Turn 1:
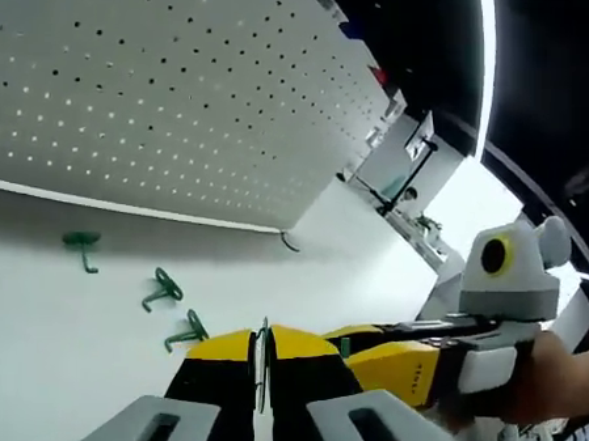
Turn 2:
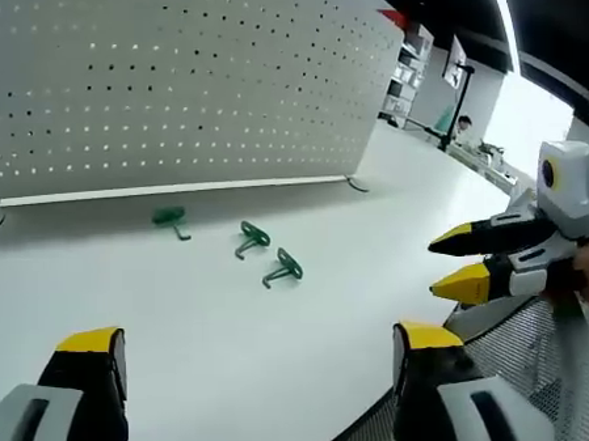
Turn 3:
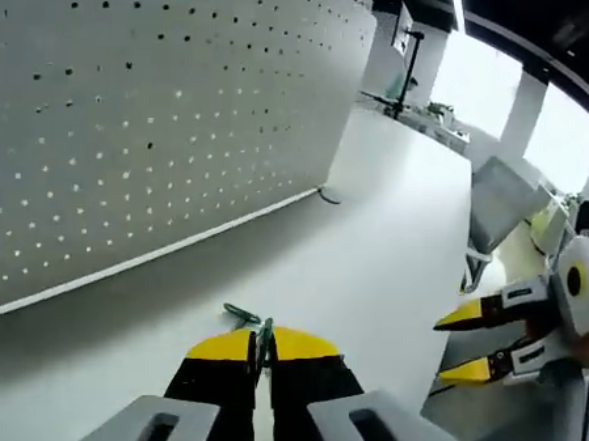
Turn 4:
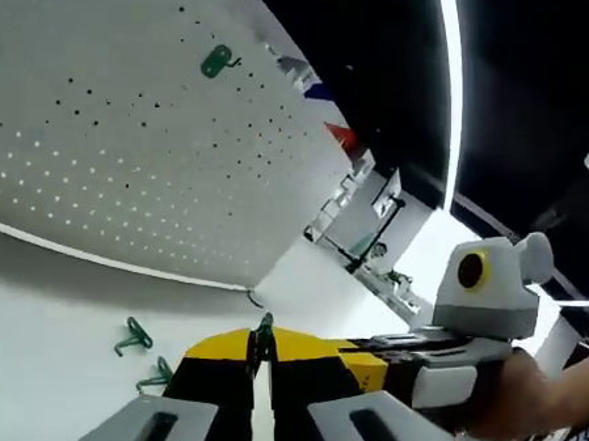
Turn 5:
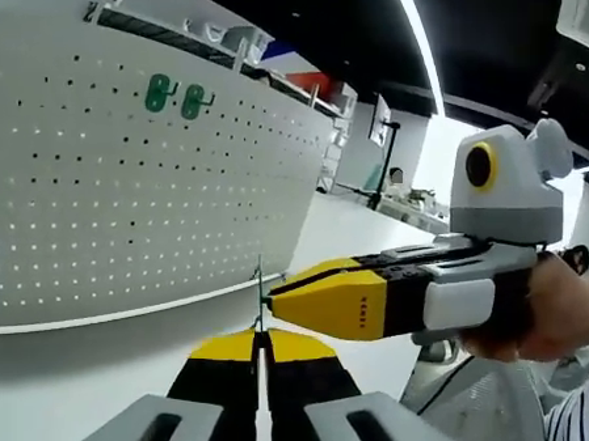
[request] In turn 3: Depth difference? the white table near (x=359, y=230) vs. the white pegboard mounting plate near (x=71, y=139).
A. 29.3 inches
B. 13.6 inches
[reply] B.
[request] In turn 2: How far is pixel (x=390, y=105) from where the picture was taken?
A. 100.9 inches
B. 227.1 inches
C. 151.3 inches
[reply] C.
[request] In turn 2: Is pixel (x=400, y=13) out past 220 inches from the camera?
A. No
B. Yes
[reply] A.
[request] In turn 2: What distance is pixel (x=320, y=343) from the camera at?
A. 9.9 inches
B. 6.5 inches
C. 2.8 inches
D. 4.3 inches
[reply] A.
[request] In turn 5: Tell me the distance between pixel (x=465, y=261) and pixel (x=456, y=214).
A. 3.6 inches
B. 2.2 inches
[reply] B.
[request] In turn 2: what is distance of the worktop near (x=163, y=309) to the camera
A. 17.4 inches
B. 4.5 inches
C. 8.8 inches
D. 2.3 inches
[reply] C.
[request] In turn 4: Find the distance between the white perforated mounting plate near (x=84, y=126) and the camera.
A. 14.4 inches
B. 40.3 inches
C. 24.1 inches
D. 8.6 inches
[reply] D.
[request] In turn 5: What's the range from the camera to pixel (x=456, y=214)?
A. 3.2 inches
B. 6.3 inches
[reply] B.
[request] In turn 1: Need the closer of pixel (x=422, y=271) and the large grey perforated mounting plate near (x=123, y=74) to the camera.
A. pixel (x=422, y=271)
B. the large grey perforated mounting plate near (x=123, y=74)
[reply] B.
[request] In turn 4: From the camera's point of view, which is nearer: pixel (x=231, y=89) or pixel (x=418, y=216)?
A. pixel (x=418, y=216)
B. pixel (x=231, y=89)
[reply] B.
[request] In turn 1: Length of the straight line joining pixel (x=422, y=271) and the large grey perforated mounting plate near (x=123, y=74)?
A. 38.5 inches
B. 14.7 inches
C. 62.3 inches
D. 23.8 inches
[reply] C.
